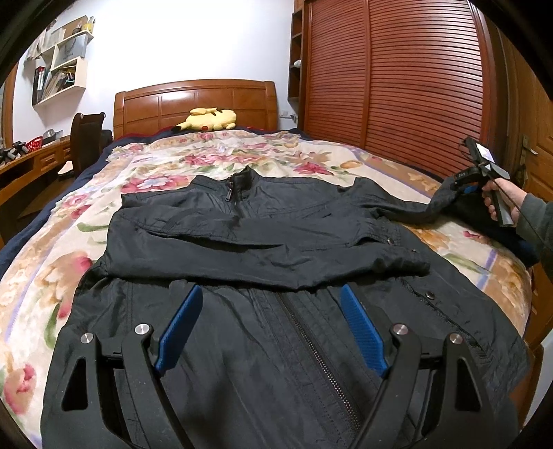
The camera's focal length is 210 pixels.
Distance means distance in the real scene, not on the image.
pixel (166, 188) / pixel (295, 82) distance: 180 centimetres.
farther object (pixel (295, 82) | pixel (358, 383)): Pixel (295, 82).
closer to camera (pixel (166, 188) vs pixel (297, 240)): Pixel (297, 240).
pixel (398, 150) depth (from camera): 88 centimetres.
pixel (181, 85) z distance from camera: 136 centimetres.
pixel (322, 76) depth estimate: 124 centimetres.
